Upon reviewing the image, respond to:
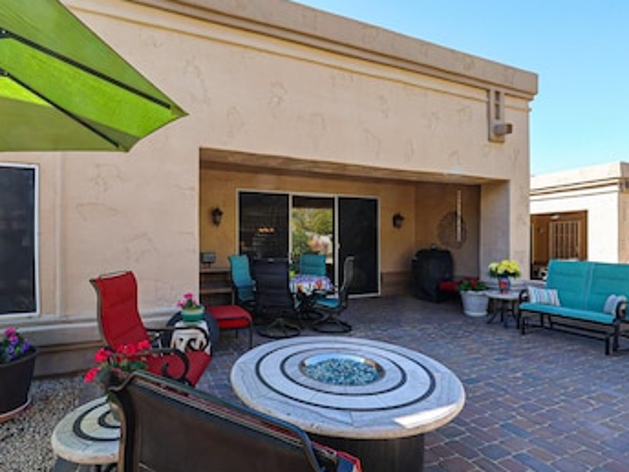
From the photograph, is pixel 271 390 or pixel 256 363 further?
pixel 256 363

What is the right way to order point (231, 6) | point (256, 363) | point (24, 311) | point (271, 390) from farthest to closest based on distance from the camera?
point (231, 6) > point (24, 311) > point (256, 363) > point (271, 390)

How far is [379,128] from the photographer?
6474 mm

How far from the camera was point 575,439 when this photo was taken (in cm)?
315

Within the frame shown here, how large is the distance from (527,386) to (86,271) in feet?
16.0

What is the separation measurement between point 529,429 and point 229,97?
15.8 ft

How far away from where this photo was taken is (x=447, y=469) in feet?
8.93

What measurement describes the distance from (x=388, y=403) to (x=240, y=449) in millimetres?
1599

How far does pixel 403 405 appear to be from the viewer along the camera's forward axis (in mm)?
2340

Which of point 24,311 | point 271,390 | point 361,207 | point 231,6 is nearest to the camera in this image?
point 271,390

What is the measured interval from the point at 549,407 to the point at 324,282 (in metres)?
3.30

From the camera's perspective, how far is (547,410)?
363cm

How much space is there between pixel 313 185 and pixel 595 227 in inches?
297

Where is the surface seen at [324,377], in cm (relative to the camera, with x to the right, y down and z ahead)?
(5, 98, 270)

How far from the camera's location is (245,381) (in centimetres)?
255

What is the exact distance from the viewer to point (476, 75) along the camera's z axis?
7425 millimetres

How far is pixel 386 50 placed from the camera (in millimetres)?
6400

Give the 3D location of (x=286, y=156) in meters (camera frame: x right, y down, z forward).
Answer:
(-0.44, -1.12, 5.57)

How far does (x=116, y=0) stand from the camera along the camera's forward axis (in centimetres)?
443

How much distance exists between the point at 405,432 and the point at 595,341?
16.9 ft

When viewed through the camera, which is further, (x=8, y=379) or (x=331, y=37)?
(x=331, y=37)

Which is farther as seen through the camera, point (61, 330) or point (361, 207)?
point (361, 207)

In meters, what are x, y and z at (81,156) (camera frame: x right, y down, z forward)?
(-2.61, -0.88, 4.18)
